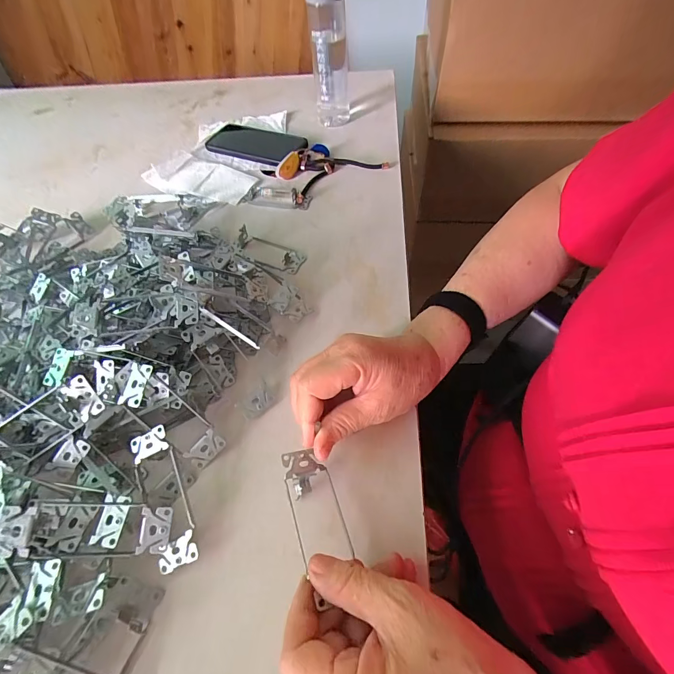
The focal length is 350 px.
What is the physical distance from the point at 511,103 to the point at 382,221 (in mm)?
445

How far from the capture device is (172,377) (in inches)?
12.41

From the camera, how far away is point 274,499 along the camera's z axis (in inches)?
11.32

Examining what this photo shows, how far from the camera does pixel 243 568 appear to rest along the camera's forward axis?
26.2cm

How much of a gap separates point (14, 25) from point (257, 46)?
73.0 centimetres

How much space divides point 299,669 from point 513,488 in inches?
8.91

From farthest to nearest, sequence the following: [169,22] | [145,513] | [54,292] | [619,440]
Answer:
[169,22] > [54,292] > [145,513] > [619,440]

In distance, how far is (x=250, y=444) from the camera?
0.314 m

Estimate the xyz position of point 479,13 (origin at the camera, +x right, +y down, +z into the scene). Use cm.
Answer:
(22.4, -50.9, 55.3)

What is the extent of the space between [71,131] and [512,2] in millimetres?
757

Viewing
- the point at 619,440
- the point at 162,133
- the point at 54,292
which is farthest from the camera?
the point at 162,133

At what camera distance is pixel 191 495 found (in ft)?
0.966

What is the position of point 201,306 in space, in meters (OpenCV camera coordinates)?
(-0.129, -0.029, 0.334)

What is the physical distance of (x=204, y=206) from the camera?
0.494m

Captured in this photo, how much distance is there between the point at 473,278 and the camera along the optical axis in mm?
322

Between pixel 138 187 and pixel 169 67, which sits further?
pixel 169 67

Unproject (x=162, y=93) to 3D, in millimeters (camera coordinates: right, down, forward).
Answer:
(-355, -495, 713)

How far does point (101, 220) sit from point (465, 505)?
576 mm

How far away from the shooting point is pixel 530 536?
0.962 ft

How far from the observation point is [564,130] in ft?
2.260

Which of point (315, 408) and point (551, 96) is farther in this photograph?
point (551, 96)

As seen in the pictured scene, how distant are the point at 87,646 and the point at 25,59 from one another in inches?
65.12

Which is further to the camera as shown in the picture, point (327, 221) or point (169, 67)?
point (169, 67)
